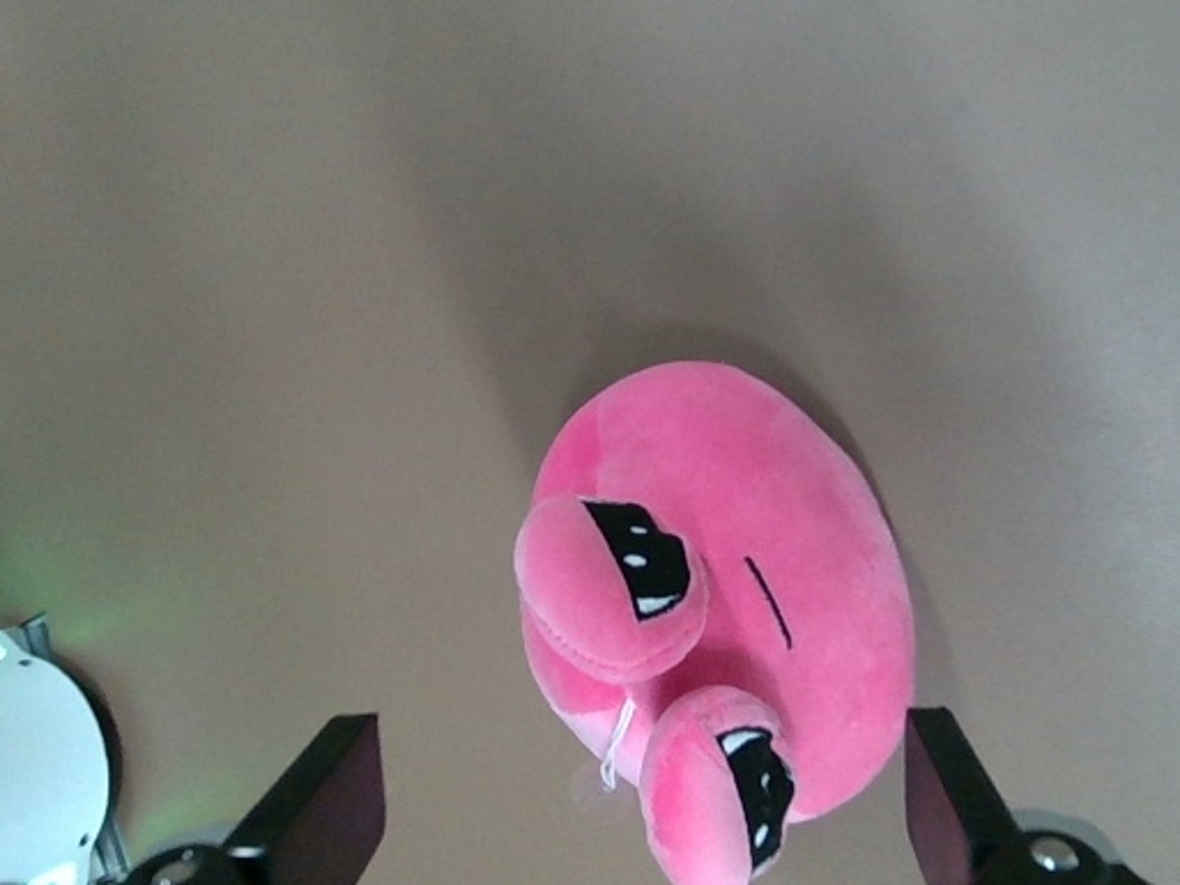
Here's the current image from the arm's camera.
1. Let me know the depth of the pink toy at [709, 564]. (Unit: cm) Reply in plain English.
The z-distance from the camera to the pink toy at [709, 564] is 28.9 cm.
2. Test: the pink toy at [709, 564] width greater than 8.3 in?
No.
